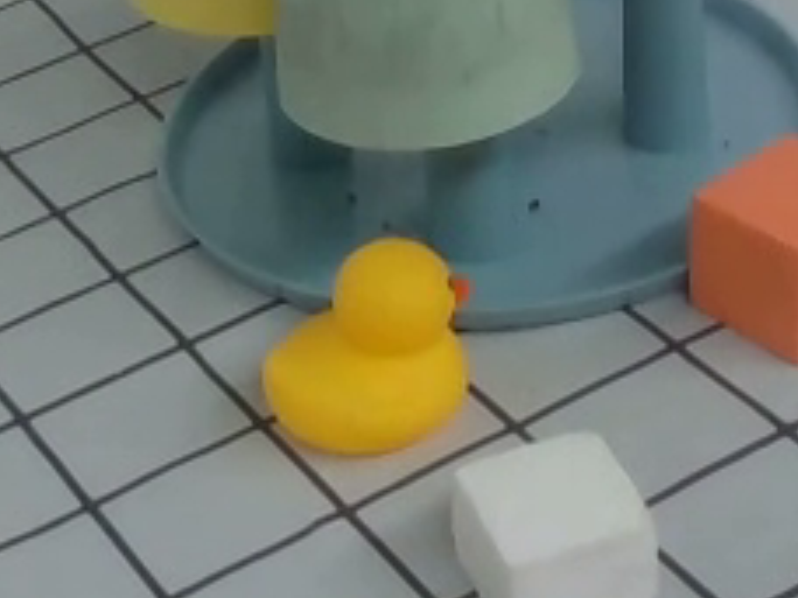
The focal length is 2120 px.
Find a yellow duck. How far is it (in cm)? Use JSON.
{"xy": [369, 379], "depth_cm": 50.1}
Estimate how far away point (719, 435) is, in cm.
50.0
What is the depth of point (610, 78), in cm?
62.7
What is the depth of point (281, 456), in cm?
51.5
